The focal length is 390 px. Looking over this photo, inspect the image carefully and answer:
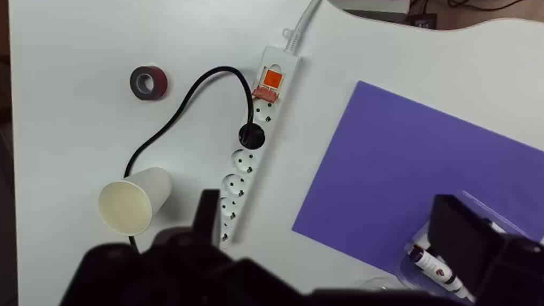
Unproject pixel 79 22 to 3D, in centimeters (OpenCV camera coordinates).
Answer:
(-30.3, -20.6, 60.6)

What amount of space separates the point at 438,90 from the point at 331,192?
20.9cm

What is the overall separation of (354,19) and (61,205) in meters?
0.599

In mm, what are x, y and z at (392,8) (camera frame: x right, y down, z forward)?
(341, -411, 1138)

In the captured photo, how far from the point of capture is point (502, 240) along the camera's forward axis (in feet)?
0.414

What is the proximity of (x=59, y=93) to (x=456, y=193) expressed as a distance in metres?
0.648

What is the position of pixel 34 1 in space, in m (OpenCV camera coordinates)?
(-0.377, -0.241, 0.610)

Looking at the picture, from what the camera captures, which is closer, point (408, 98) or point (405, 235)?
point (408, 98)

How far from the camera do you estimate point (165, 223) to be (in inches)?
26.75

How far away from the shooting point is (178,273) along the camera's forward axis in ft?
0.344

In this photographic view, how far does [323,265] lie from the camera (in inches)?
25.51

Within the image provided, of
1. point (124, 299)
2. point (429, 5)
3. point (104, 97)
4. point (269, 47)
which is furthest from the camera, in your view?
point (429, 5)

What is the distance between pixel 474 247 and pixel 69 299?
0.401 feet

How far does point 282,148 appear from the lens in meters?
0.606

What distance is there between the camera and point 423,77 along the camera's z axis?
545 mm

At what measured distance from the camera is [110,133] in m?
0.650

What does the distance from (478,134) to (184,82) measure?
0.431 metres

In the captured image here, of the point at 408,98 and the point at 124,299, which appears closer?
the point at 124,299

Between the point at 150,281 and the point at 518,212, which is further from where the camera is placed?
the point at 518,212

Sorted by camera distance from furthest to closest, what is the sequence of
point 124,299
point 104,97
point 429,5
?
1. point 429,5
2. point 104,97
3. point 124,299

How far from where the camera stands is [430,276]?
56.7 centimetres

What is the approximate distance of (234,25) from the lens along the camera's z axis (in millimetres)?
568

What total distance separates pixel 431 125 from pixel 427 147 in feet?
0.104
